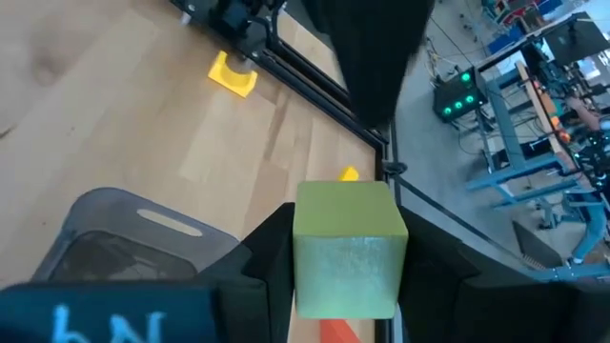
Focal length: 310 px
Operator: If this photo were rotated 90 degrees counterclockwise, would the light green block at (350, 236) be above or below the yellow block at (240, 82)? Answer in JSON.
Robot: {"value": "above"}
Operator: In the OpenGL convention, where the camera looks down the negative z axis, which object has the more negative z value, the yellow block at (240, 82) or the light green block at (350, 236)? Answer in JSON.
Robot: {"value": "the yellow block"}
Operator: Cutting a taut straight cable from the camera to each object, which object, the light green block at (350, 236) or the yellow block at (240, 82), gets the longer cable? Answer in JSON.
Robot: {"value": "the yellow block"}
